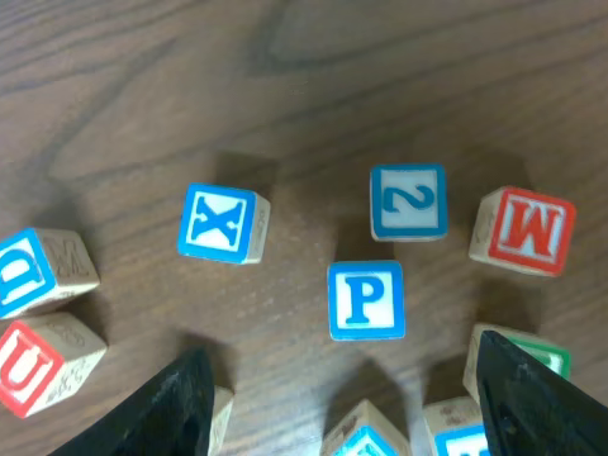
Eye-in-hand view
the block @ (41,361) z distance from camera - 17.2 centimetres
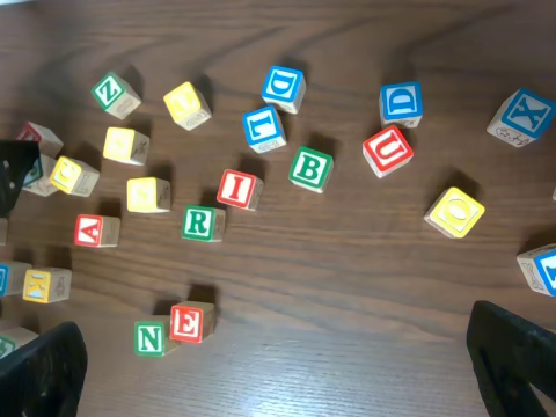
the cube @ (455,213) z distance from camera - 28.8 centimetres
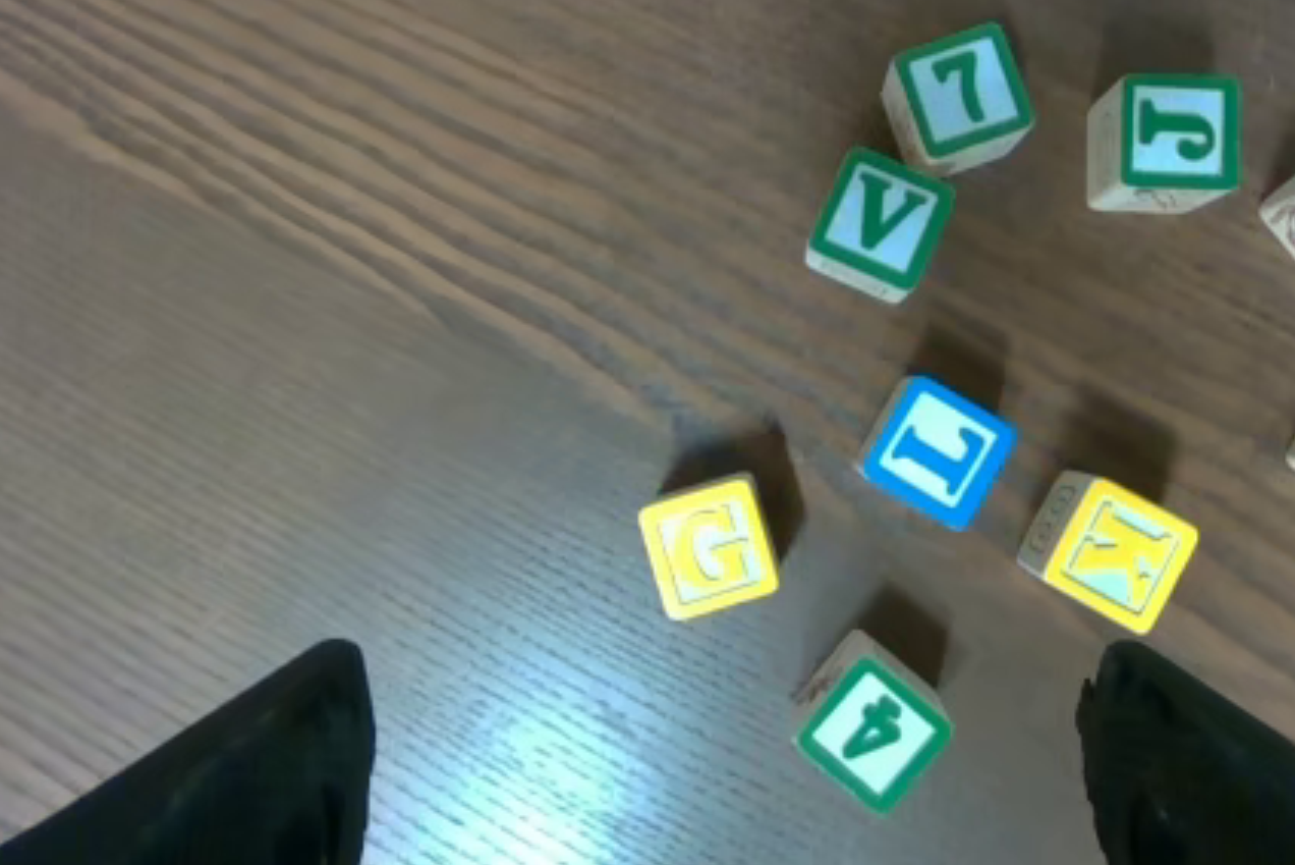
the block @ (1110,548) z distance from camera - 24.9 centimetres
